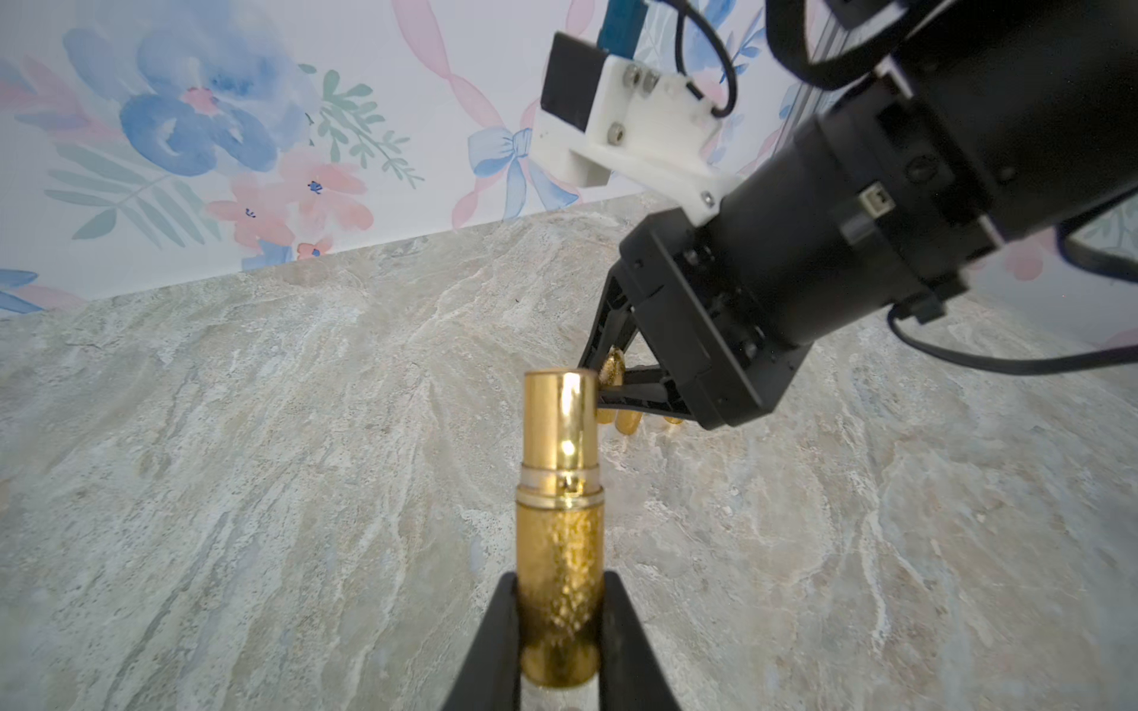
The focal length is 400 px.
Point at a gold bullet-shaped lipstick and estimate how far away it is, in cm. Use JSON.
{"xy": [559, 487], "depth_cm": 7.8}
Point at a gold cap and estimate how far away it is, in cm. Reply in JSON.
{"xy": [559, 431], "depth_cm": 7.9}
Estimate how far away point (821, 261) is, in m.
0.114
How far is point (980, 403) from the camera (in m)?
0.369
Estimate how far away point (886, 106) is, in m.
0.102
